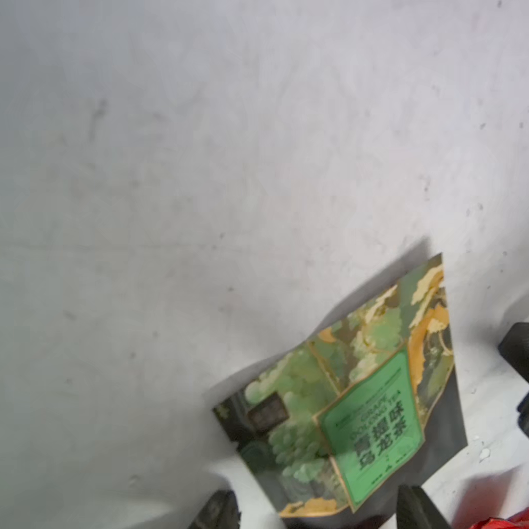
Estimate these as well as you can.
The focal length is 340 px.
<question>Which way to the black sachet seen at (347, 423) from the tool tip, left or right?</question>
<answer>right</answer>
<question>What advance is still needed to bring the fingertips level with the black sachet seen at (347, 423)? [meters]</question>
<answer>about 0.018 meters</answer>
